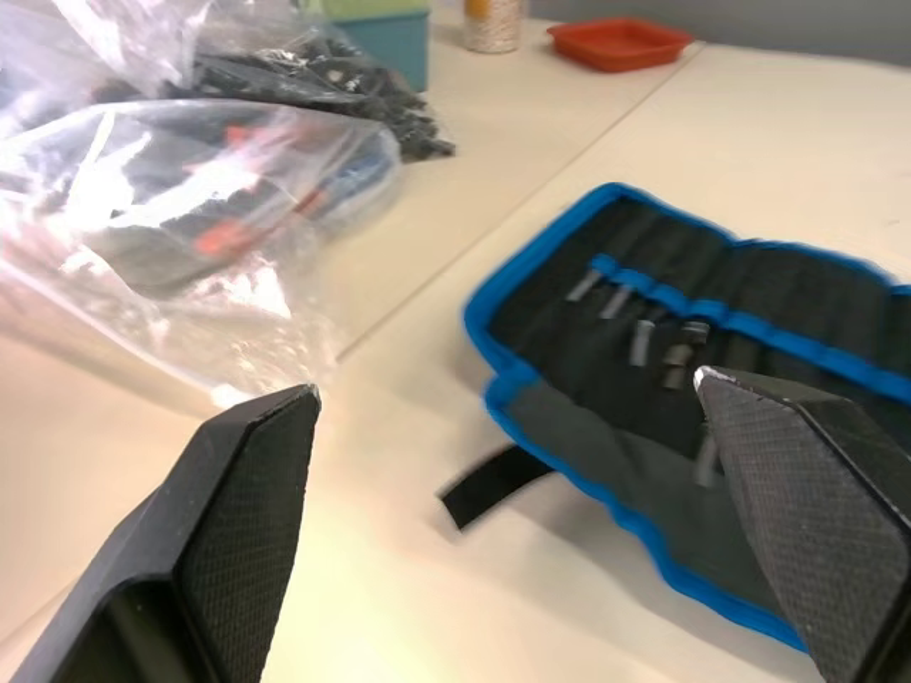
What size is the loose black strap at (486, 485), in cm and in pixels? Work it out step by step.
Real span ≈ 3.3 cm
Opposite edges: (447, 511), (531, 457)
Span in pixels = √((531 − 447)² + (511 − 457)²) = 100 px
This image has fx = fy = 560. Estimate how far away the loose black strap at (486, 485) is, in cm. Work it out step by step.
Distance from the camera = focal length × real span ÷ span in pixels = 560 × 3.3 ÷ 100 = 18.5 cm
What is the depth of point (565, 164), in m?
0.381
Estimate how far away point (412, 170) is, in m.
0.377
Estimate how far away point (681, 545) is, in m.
0.161
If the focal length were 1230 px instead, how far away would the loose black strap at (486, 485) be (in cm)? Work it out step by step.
Distance from the camera = focal length × real span ÷ span in pixels = 1230 × 3.3 ÷ 100 = 40.6 cm
